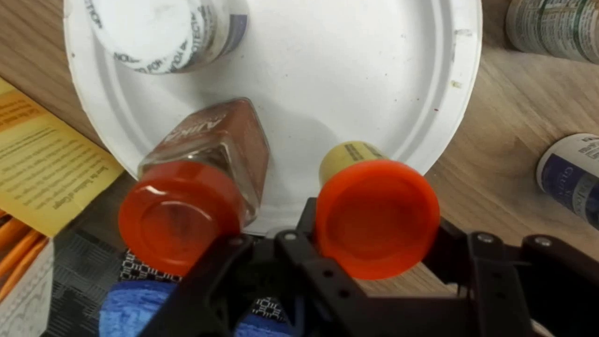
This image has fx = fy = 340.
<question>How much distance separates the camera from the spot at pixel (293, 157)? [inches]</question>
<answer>About 8.9 in</answer>
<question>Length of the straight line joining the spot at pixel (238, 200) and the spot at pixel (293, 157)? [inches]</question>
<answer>About 3.9 in</answer>
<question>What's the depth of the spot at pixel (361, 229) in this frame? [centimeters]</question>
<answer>About 13.8 cm</answer>
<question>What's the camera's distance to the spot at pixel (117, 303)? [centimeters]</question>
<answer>About 17.1 cm</answer>
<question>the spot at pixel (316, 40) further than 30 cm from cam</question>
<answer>No</answer>
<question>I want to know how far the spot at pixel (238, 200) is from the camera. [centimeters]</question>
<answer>About 13.1 cm</answer>
